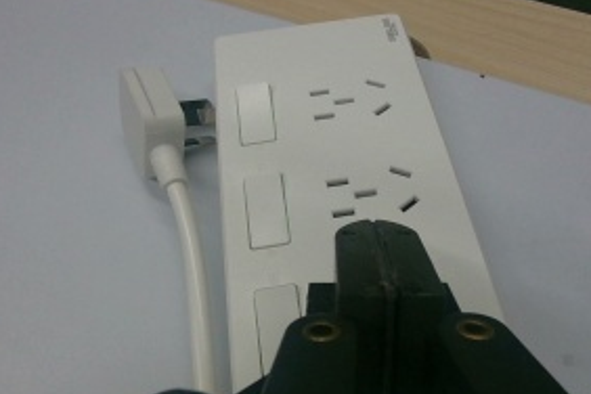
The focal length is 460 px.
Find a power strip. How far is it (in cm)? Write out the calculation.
Location: (334, 160)
Edges: (223, 215), (444, 153)
Apparent size = sqrt((444 - 223)^2 + (215 - 153)^2) = 230 px
True size ≈ 8.4 cm
Distance from the camera = focal length * true size / apparent size = 460 * 8.4 / 230 = 16.8 cm
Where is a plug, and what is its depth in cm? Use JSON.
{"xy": [151, 118], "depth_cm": 16.9}
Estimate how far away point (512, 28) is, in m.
0.27
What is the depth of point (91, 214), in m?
0.19
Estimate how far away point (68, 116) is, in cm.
21.5
